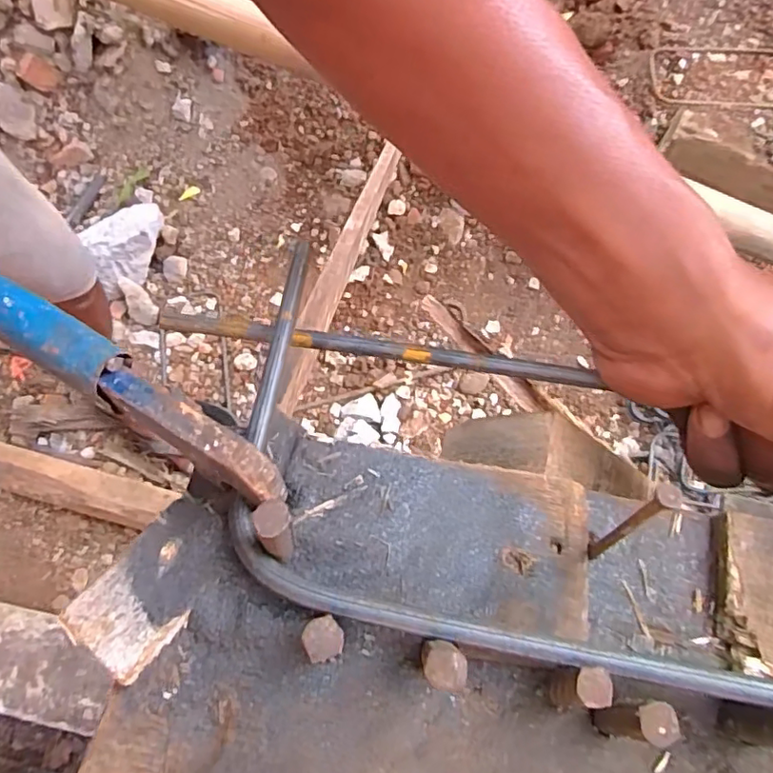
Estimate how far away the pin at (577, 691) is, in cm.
16.3
